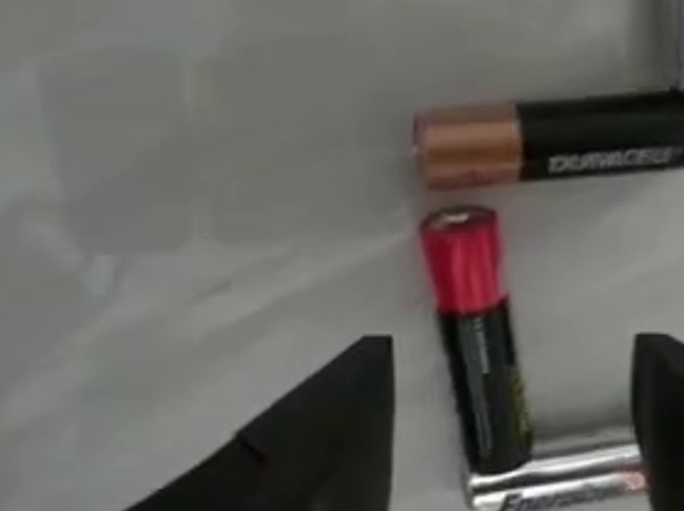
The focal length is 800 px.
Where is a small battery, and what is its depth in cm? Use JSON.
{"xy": [458, 234], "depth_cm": 13.5}
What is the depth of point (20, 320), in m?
0.143
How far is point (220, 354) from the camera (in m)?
0.150
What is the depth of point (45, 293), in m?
0.142
